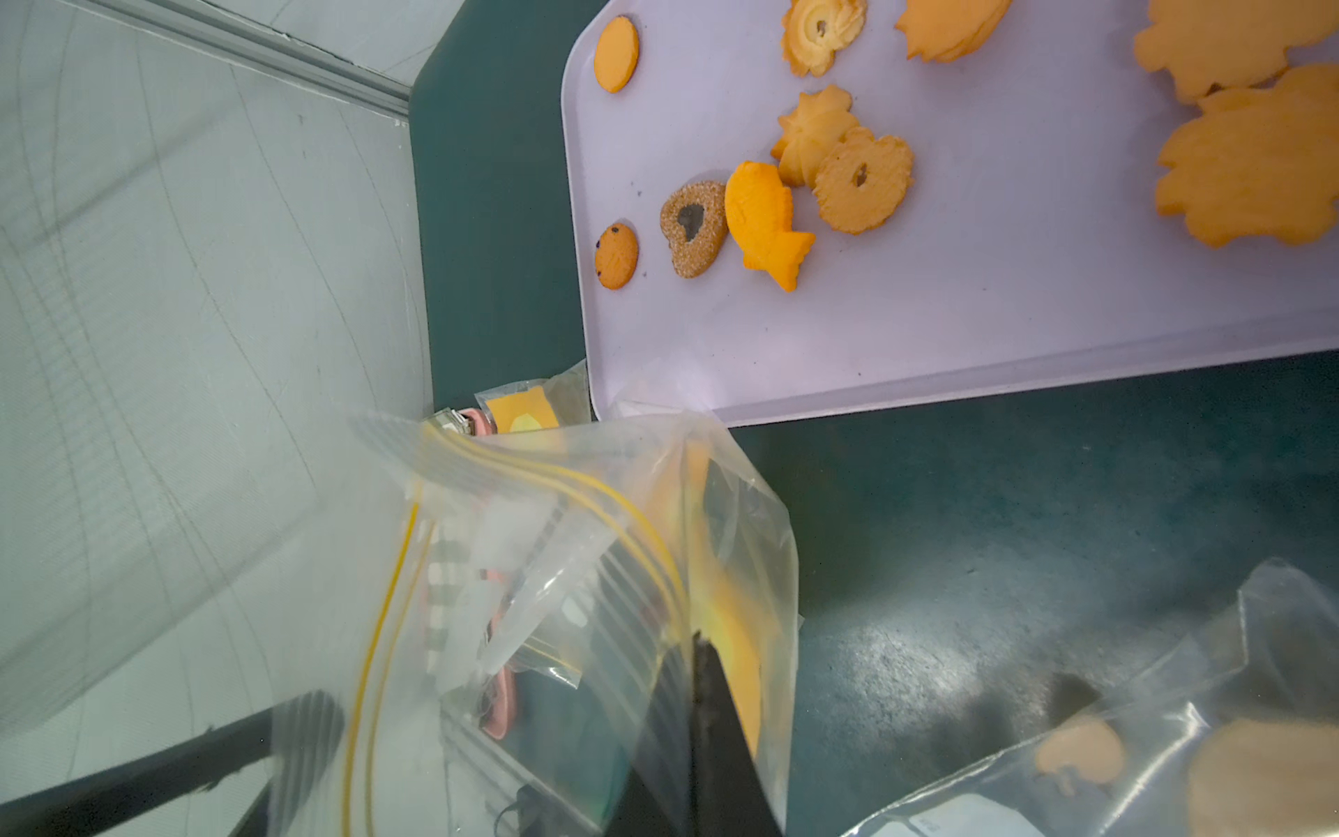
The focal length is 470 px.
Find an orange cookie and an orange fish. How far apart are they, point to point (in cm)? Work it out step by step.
Orange cookie: at (862, 181), depth ≈ 21.2 cm
Orange fish: at (760, 204), depth ≈ 23.2 cm
Offset across the image ≈ 4.3 cm
Depth offset = 23.2 - 21.2 = 2.0 cm
Distance = √(offset across the image² + depth offset²) = √(4.3² + 2.0²) = 4.7 cm
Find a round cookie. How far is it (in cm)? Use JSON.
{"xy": [694, 207], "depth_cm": 27.5}
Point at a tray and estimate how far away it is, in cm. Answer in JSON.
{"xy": [1025, 280], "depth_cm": 17.5}
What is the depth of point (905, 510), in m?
0.208
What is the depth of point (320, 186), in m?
0.554
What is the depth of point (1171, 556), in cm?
15.3
